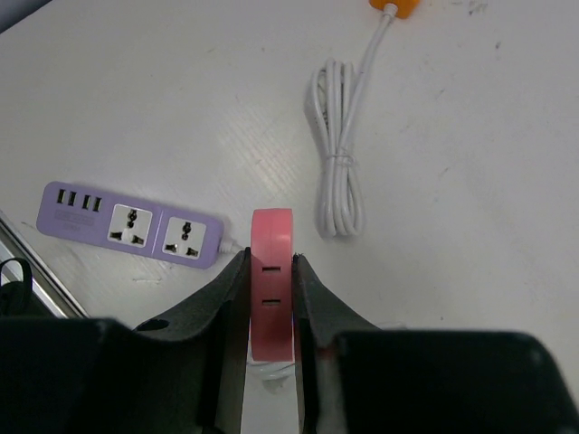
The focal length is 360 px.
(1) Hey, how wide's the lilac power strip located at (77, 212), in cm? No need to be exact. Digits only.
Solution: 5
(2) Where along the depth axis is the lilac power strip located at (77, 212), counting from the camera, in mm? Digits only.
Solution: 312
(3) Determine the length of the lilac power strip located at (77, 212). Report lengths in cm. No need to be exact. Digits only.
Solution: 16
